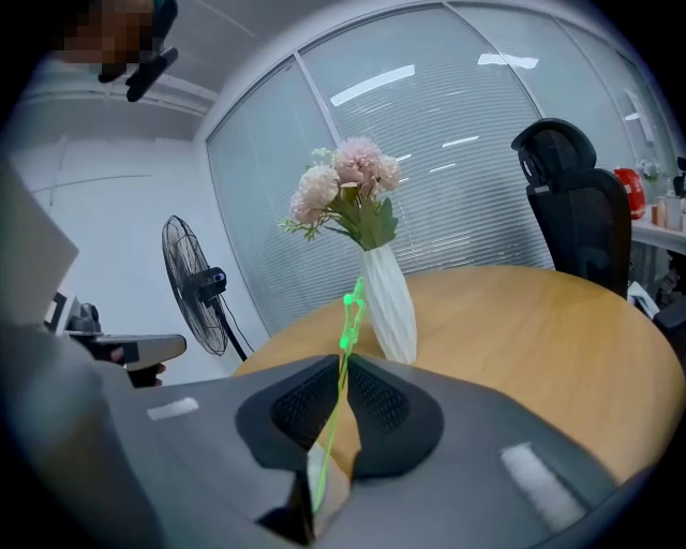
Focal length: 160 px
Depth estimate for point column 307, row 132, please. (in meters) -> 0.740 meters or so.
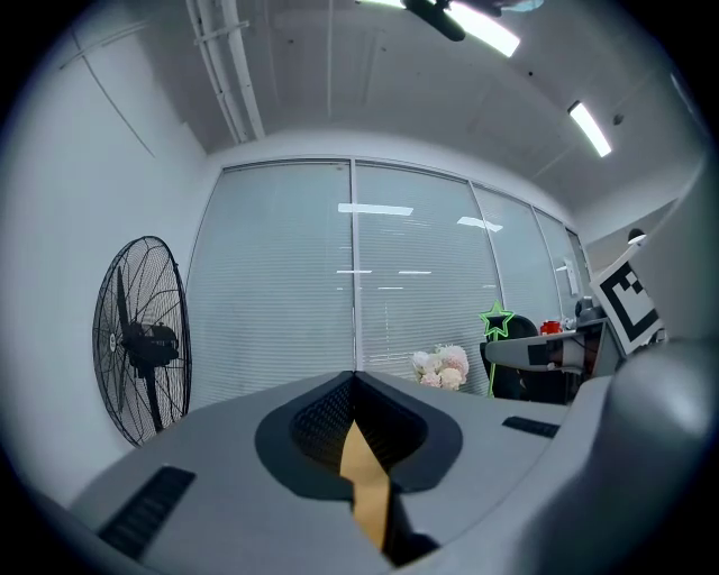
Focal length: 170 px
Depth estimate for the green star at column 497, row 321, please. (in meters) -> 0.663 meters or so.
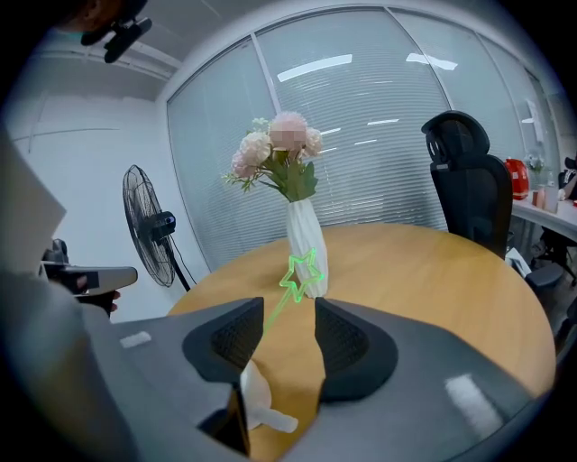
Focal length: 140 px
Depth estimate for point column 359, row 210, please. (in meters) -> 0.731 meters or so.
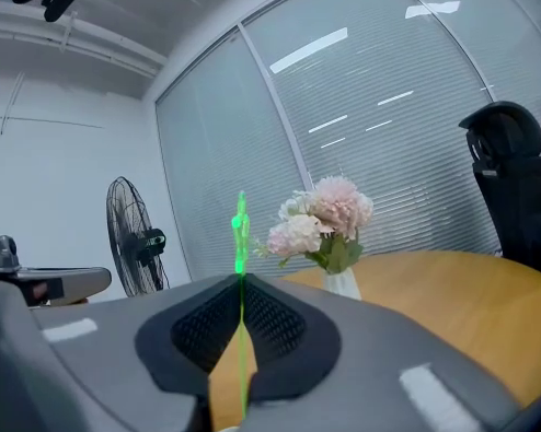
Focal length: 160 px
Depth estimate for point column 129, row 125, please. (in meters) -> 1.170 meters or so.
